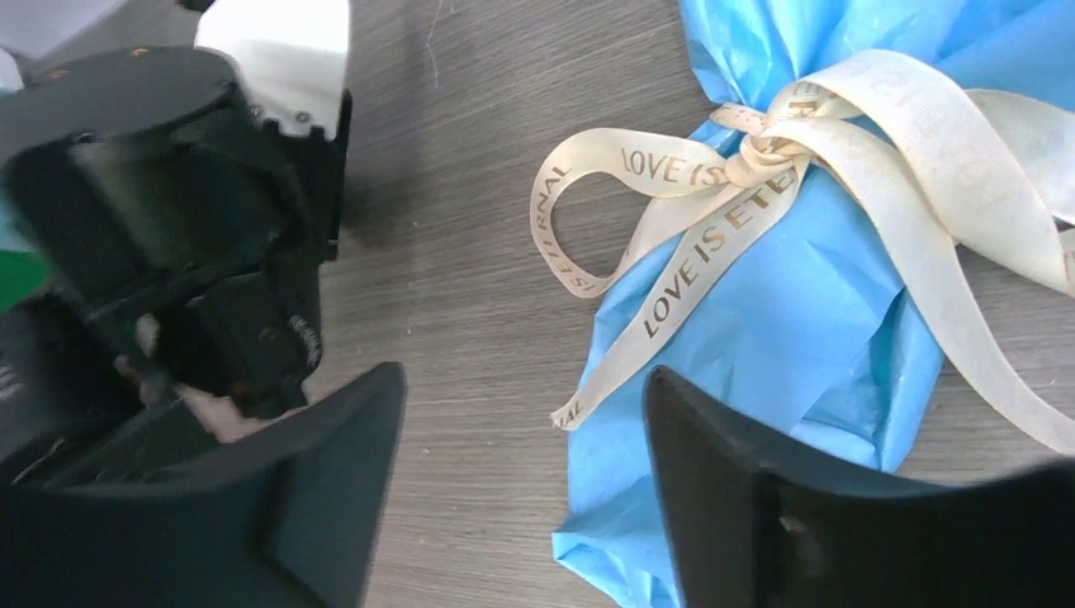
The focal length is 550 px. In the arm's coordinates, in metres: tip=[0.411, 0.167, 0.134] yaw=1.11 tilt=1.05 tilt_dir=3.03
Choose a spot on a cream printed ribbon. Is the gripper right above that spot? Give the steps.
Cream printed ribbon: pixel (969, 183)
Where the gripper would land: (627, 369)
Offset right in the image ≈ 0.110 m
Offset up in the image ≈ 0.053 m
Image right, in the arm's axes = (cos(yaw), sin(yaw)) = (cos(1.11), sin(1.11)) = (0.445, 0.896)
Image up, in the arm's axes = (-sin(yaw), cos(yaw)) = (-0.896, 0.445)
Move = offset right × image right + offset up × image up = 0.110 × (0.445, 0.896) + 0.053 × (-0.896, 0.445) = (0.001, 0.122) m
Target = tip + move = (0.411, 0.167) + (0.001, 0.122) = (0.412, 0.289) m
Length of the move = √(0.001² + 0.122²) = 0.122 m
Lined up (within 0.02 m)? 0.122 ≥ 0.02, so no
